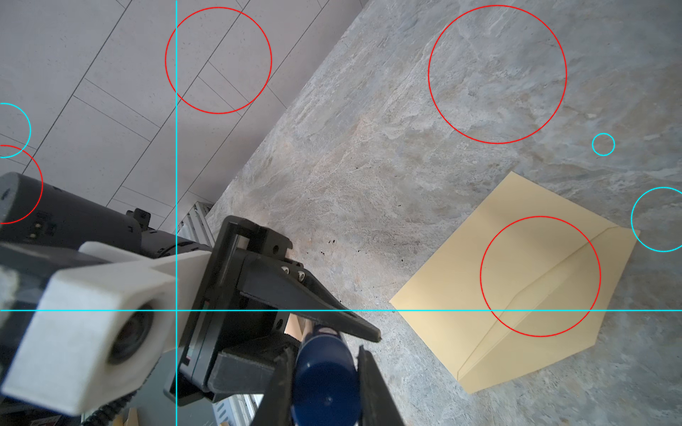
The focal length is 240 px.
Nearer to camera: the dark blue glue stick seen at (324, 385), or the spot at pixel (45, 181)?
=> dark blue glue stick seen at (324, 385)
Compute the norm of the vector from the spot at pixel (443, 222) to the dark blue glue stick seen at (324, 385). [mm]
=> 298
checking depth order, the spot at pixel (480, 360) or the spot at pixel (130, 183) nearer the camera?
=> spot at pixel (480, 360)
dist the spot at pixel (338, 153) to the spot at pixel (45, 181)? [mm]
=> 591
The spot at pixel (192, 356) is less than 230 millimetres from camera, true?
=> Yes.
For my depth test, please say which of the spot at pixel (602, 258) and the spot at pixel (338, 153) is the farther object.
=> spot at pixel (338, 153)
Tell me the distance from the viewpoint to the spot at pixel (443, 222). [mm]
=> 325
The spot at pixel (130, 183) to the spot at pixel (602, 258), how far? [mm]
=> 819
